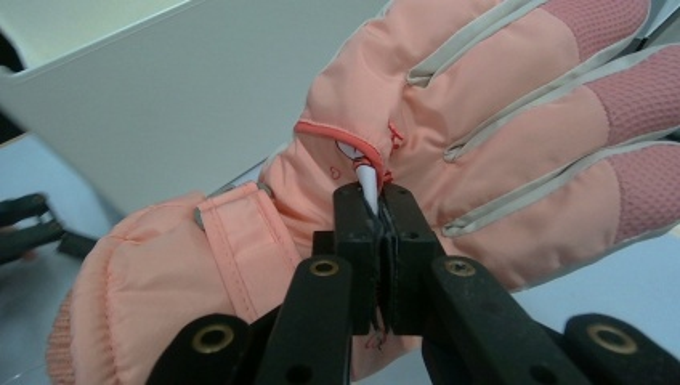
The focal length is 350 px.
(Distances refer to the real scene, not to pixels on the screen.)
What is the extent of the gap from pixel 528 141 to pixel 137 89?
20.3 centimetres

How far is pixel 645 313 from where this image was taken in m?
0.21

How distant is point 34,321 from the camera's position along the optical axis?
0.792 feet

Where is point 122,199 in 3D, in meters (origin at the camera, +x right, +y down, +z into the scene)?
(-0.148, 0.005, 0.237)

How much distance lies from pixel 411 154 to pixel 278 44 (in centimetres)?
18.0

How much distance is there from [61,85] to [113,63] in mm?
27

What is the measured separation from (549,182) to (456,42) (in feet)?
0.15

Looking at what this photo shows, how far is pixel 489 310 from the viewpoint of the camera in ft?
0.19

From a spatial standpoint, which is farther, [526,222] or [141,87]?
[141,87]

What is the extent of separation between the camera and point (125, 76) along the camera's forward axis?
0.629 feet

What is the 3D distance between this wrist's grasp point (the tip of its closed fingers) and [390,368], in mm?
134

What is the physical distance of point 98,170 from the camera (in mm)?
213

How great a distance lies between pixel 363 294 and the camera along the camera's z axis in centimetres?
7.7

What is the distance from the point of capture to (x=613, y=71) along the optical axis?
94mm

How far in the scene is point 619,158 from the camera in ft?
0.30

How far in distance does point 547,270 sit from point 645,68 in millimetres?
59

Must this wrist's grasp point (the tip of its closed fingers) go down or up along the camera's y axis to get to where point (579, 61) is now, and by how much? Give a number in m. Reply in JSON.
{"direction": "up", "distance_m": 0.042}

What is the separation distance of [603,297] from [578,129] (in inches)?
7.10

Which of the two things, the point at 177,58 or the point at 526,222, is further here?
the point at 177,58

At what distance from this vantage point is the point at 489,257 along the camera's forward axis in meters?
0.09

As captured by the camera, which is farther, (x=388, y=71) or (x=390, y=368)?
(x=390, y=368)

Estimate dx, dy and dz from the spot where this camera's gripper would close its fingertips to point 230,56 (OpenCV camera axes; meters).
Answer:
(-0.080, -0.094, 0.113)

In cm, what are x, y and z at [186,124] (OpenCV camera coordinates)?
(-10.3, -4.6, 23.4)

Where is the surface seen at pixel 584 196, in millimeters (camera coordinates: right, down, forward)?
(63, 1, 89)

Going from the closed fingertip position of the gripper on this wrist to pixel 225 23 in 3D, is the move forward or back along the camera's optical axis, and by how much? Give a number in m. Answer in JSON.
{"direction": "forward", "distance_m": 0.098}
